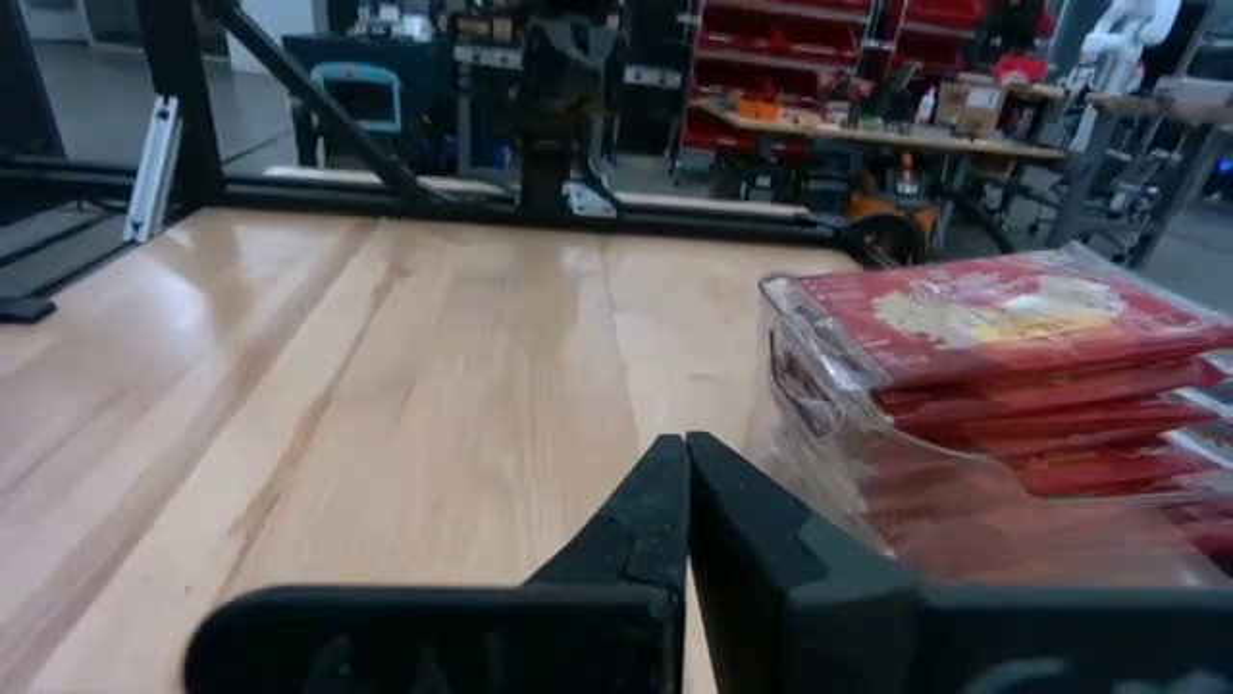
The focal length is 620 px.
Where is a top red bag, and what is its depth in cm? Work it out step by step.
Position in the image: (1043, 311)
Edge pixels: (816, 332), (1182, 298)
Span in the image = sqrt((1182 - 816)**2 + (332 - 298)**2) = 368 px
True span ~ 16.3 cm
Depth = focal length * true span / span in the image = 620 * 16.3 / 368 = 27.5 cm
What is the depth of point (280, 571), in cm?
26.5
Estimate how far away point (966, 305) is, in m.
0.28
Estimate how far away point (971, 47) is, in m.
3.83
